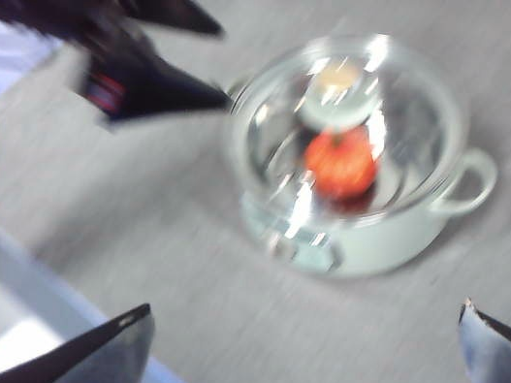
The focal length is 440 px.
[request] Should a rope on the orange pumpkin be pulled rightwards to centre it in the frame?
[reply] No
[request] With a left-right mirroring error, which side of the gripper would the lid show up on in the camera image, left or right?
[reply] Left
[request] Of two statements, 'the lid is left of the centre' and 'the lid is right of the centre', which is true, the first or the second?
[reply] The second
